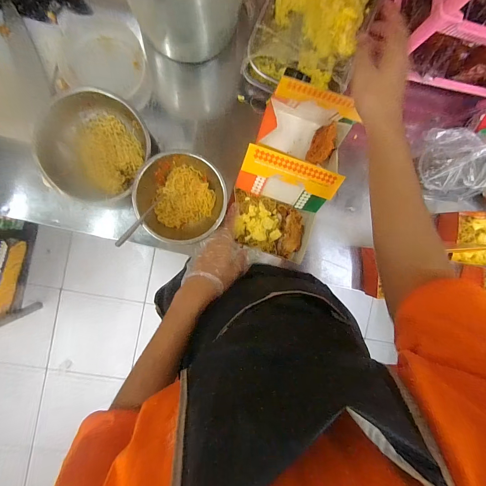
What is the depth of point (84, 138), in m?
0.513
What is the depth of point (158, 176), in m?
0.520
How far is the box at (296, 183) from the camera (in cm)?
54.1
